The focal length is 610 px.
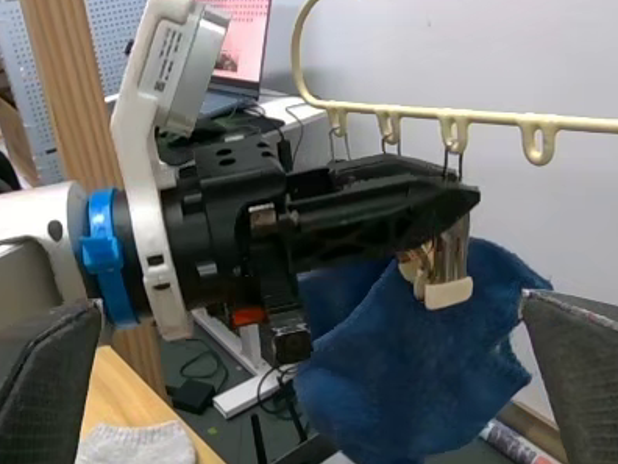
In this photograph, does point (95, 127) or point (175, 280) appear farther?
point (95, 127)

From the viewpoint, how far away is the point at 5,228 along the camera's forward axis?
19.6 cm

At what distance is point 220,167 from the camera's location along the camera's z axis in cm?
20.9

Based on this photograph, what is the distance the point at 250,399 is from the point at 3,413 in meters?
1.218

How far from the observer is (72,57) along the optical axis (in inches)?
18.55

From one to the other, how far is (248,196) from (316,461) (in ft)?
3.208

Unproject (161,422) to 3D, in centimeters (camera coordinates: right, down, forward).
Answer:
(-11.1, 14.3, 44.7)

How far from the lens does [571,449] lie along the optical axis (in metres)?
0.095

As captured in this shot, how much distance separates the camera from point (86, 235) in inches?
8.34

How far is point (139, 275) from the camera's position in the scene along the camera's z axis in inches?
8.14

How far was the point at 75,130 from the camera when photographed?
1.619 feet

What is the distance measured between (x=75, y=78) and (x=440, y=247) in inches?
14.30

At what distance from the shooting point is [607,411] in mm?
84

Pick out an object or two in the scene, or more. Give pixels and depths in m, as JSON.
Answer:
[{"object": "blue sock", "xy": [417, 353], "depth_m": 0.267}]

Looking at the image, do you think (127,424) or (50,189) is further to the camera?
(127,424)

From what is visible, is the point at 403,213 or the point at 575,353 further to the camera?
the point at 403,213

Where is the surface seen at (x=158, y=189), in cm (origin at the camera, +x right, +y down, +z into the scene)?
(-5.1, -1.4, 20.3)

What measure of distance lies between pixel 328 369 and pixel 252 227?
0.102m
